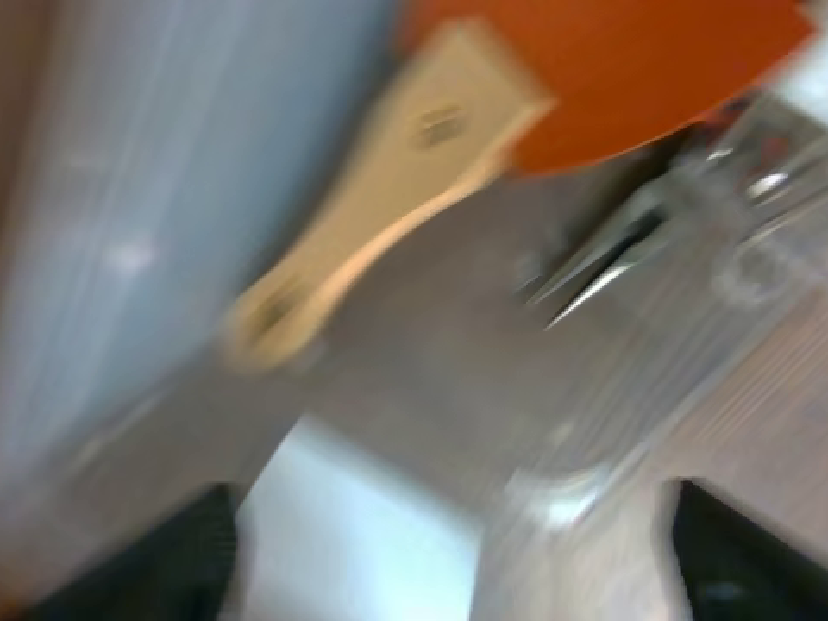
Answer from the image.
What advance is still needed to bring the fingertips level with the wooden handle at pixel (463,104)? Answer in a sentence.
The forward distance from the fingertips along the approach axis to the wooden handle is 3.5 inches.

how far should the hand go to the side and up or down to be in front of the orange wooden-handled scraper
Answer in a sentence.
In the wrist camera view, aligning the jaws with the orange wooden-handled scraper takes a move of 0.9 inches to the right and 2.4 inches up.

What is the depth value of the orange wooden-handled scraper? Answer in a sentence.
In this image, the depth of the orange wooden-handled scraper is roughly 5.6 inches.

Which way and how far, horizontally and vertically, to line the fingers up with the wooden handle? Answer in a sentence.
The lateral and vertical move bringing the gripper in line with the wooden handle is 0.1 inches to the right and 2.2 inches up.

